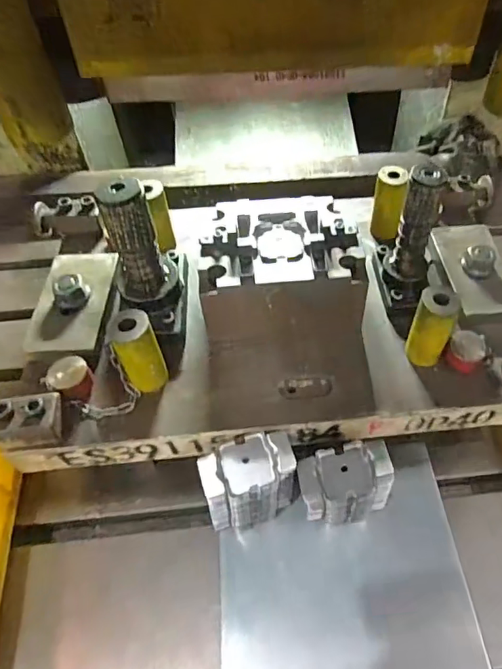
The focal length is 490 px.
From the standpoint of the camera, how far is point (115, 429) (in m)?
0.529

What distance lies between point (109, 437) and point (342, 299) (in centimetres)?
28.6

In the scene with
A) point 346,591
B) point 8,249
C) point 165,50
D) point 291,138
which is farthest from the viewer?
point 291,138

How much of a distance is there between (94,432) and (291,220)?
0.313m

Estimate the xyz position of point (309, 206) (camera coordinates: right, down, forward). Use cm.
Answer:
(7.1, -15.3, 56.5)

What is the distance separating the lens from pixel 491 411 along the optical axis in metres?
0.516

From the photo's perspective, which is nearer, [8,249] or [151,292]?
[151,292]

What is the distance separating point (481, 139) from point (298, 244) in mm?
551

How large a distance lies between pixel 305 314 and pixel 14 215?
0.617 metres

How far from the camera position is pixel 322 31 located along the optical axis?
276 mm

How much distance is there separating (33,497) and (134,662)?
0.725ft

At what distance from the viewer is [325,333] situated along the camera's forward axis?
549mm

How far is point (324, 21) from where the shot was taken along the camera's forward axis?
270 millimetres

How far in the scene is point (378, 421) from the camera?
0.510 metres

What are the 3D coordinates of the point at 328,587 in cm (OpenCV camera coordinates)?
(8.6, 27.3, 53.6)

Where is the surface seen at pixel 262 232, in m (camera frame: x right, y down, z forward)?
(0.015, -0.119, 0.556)

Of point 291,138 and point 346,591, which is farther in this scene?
point 291,138

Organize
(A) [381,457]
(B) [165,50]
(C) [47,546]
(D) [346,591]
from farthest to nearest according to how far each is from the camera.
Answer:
1. (C) [47,546]
2. (D) [346,591]
3. (A) [381,457]
4. (B) [165,50]

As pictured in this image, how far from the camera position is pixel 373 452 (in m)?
0.477

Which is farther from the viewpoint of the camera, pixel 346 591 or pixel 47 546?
pixel 47 546

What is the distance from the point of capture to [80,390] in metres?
0.544

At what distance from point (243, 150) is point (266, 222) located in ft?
2.238

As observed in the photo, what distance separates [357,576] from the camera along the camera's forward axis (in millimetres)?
535
